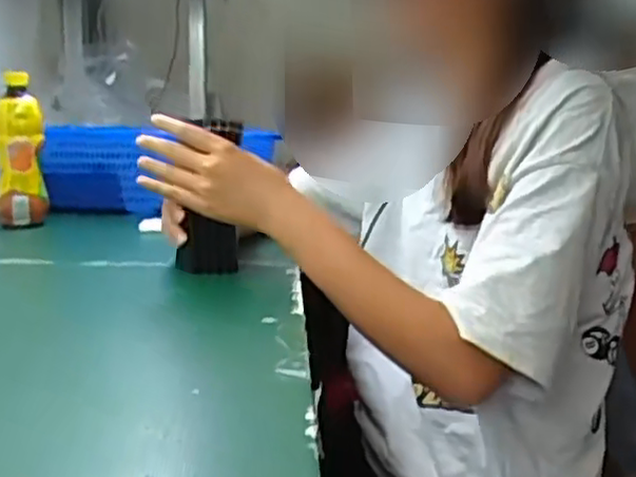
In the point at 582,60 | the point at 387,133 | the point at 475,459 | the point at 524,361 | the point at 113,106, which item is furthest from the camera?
the point at 582,60

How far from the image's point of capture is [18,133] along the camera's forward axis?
0.965m

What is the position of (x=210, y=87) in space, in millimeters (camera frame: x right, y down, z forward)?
(-238, -336, 1631)

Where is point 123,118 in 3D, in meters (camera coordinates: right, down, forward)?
(-0.384, -0.237, 1.461)

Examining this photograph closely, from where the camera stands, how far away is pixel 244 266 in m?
0.754

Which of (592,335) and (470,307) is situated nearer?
(470,307)

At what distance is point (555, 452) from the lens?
775 mm

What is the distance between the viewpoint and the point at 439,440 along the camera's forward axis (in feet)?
2.539

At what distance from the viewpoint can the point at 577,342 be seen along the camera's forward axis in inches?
30.96

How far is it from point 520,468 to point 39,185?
2.273ft

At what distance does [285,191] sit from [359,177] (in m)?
0.457

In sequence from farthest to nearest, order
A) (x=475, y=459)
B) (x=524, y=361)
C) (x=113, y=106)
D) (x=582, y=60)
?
1. (x=582, y=60)
2. (x=113, y=106)
3. (x=475, y=459)
4. (x=524, y=361)

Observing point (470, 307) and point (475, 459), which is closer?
point (470, 307)

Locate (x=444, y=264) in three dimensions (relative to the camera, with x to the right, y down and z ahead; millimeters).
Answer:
(142, 29, 815)

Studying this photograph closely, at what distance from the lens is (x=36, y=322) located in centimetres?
64.7

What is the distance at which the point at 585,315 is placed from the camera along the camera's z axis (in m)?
0.772

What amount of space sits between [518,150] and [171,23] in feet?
2.934

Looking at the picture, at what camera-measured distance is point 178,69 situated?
1557 mm

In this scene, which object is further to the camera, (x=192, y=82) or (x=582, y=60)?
(x=582, y=60)

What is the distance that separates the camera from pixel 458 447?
752 mm

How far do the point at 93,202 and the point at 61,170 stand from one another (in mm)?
64

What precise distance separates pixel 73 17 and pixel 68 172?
1.747ft

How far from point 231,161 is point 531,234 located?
11.16 inches
